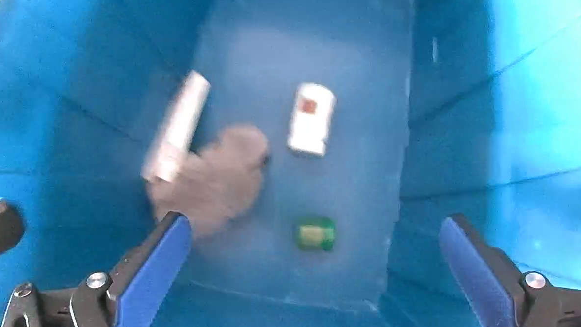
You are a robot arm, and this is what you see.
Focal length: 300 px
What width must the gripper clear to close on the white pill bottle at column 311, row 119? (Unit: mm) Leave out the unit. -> 49
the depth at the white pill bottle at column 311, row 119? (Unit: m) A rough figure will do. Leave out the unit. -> 0.37
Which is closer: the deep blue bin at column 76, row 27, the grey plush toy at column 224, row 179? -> deep blue bin
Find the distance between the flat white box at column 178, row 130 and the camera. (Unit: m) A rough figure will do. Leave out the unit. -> 0.35
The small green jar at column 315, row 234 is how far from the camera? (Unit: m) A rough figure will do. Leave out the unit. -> 0.34
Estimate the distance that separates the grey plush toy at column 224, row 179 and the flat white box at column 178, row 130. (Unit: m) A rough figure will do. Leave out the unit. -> 0.09
